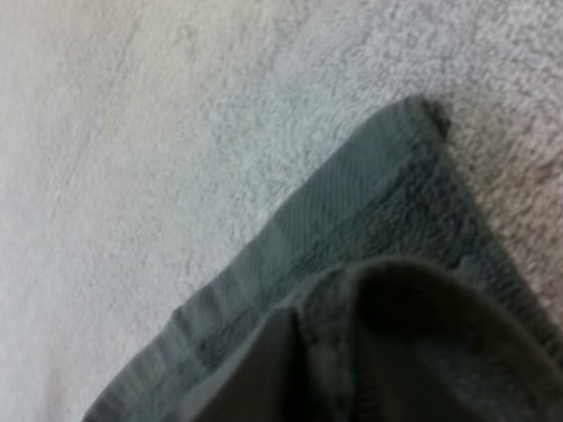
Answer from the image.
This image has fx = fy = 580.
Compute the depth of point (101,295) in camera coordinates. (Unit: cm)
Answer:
32.1 centimeters
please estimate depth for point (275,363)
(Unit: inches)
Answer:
3.4 inches
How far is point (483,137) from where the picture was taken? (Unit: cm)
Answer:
13.8 centimeters
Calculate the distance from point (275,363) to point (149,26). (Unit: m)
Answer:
0.198 meters
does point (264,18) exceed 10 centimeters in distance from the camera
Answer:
yes
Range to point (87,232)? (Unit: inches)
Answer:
12.8 inches
